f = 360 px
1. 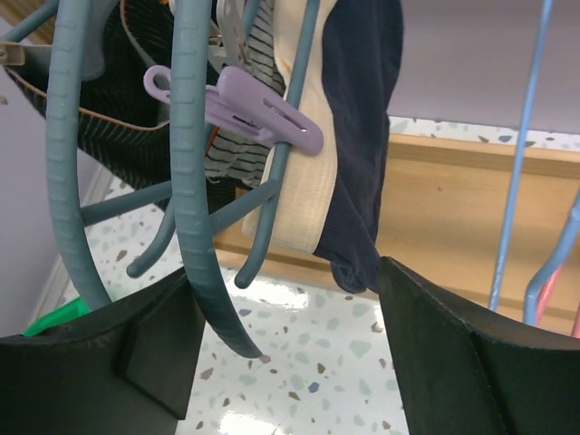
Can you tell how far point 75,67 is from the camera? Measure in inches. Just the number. 4.1
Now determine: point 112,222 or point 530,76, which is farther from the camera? point 112,222
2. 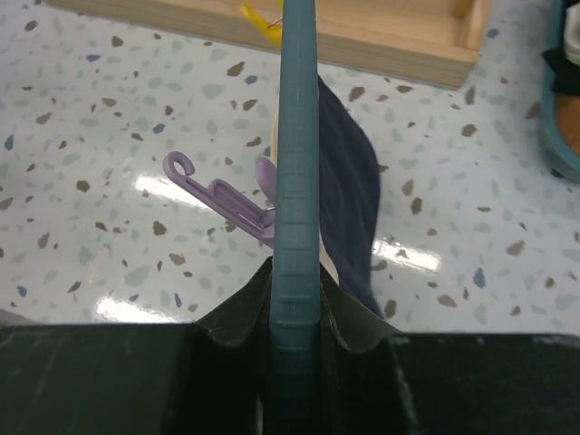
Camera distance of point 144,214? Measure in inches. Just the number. 16.8
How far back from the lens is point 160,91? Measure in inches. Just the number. 18.0
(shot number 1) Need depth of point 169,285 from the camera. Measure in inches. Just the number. 4.3
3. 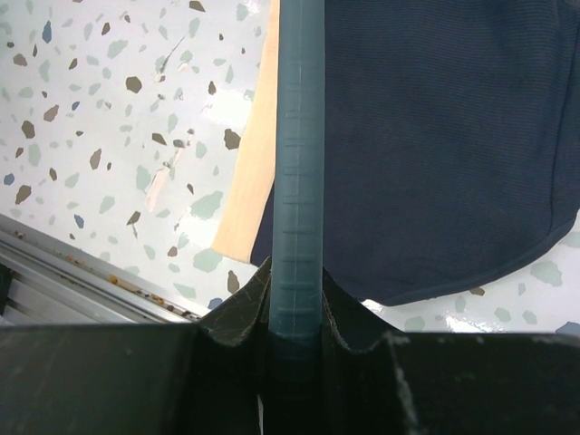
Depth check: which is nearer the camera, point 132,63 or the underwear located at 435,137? underwear located at 435,137
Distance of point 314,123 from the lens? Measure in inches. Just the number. 3.5
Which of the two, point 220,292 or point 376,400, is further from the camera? point 220,292
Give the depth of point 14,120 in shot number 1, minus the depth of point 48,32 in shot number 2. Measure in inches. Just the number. 3.4
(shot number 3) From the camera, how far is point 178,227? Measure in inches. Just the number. 12.3
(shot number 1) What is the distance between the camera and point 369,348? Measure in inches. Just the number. 19.2
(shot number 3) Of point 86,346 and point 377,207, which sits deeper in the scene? point 377,207
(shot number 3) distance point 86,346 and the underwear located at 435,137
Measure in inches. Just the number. 10.0
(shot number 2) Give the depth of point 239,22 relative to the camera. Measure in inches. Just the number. 16.5
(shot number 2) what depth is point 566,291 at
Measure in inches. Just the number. 15.0
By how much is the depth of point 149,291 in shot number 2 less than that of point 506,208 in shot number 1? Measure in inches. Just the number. 3.5
